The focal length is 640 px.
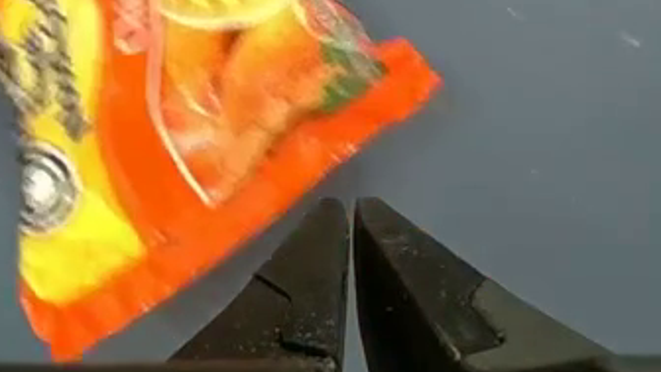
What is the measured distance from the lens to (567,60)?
0.18m

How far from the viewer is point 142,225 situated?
0.17 metres

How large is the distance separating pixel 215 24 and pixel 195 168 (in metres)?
0.04

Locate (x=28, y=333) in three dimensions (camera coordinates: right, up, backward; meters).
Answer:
(-0.102, -0.050, -0.218)

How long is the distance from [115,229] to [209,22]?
2.32 inches

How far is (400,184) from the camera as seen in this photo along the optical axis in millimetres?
187

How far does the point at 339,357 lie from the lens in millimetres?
68

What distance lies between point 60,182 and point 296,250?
0.11 m

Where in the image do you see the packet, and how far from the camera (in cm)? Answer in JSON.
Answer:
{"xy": [174, 85], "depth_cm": 16.1}

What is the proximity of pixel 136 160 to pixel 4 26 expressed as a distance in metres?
0.07

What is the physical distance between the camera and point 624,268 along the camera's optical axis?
16.8 centimetres

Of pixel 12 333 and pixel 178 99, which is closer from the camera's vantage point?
pixel 178 99

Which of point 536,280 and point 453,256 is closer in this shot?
point 453,256

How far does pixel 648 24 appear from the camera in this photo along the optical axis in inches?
6.78

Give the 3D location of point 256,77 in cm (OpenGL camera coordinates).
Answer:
(-1.8, 2.7, -15.7)

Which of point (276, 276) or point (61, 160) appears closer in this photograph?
point (276, 276)

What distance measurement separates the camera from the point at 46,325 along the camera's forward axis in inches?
6.68

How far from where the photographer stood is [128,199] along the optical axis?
165 millimetres
